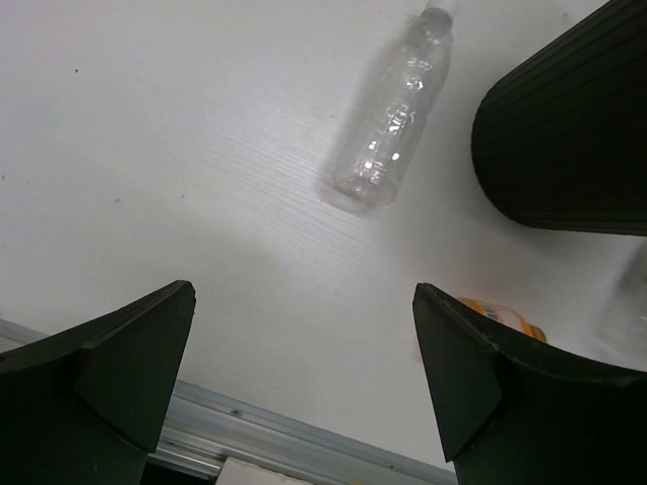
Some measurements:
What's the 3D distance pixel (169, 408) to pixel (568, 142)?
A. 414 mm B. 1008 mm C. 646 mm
A
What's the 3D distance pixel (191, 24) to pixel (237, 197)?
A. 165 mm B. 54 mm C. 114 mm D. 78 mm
A
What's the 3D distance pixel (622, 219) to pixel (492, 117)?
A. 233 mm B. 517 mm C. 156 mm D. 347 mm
C
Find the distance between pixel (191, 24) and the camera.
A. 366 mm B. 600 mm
A
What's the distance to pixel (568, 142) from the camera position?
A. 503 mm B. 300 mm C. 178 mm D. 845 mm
B
